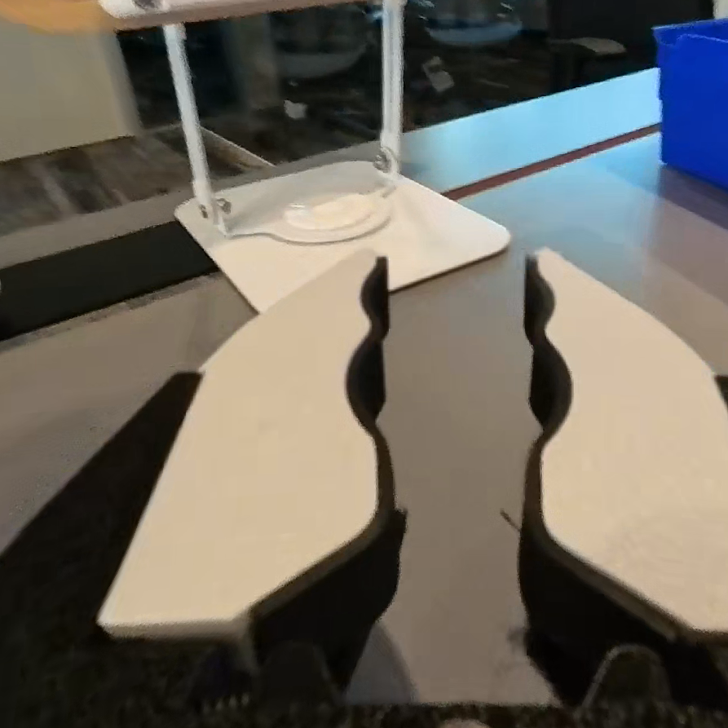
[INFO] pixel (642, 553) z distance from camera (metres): 0.068
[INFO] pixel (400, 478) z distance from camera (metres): 0.256
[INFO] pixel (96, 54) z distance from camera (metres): 3.435
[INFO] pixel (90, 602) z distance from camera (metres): 0.071
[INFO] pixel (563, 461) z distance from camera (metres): 0.079
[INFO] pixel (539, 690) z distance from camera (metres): 0.183
